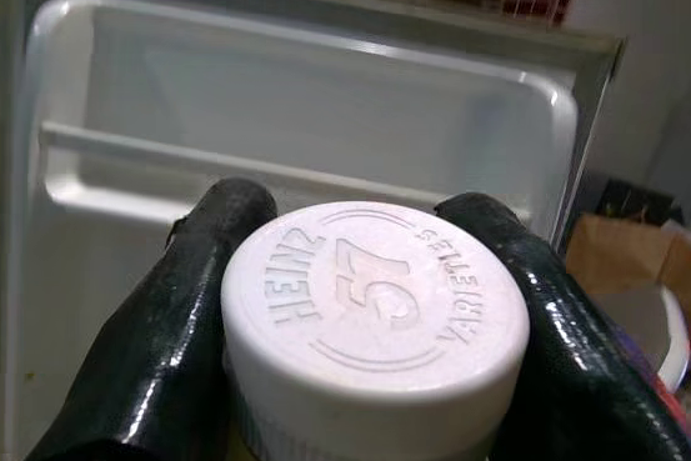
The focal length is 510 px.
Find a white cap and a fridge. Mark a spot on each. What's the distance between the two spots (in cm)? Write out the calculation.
White cap: at (376, 324), depth: about 5.9 cm
Fridge: at (90, 81), depth: about 35.5 cm
Gap across the image: about 18.3 cm
Depth gap = 35.5 - 5.9 = 29.6 cm
Straight-line distance = sqrt(gap across the image^2 + depth gap^2) = sqrt(18.3^2 + 29.6^2) = 34.8 cm
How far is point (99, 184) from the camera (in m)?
0.336
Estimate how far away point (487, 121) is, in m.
0.362
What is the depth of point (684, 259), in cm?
122.9
